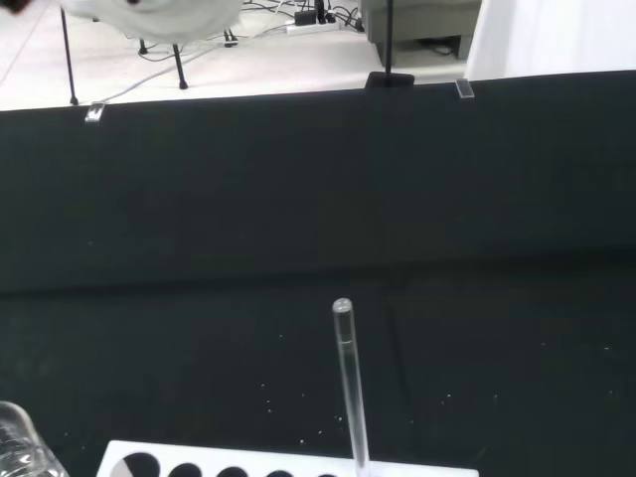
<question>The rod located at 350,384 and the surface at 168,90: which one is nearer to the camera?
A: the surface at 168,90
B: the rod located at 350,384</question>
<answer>B</answer>
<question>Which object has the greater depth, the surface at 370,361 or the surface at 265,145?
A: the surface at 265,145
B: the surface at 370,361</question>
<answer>A</answer>
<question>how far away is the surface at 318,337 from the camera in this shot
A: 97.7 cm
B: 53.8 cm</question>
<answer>B</answer>
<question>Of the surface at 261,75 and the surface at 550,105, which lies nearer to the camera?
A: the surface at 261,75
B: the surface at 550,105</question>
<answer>B</answer>
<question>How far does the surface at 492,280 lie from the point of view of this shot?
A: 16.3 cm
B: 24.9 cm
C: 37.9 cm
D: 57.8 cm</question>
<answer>D</answer>
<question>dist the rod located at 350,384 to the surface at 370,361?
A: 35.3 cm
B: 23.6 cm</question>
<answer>B</answer>
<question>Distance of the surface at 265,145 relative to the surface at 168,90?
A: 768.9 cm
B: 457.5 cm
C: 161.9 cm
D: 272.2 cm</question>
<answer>C</answer>
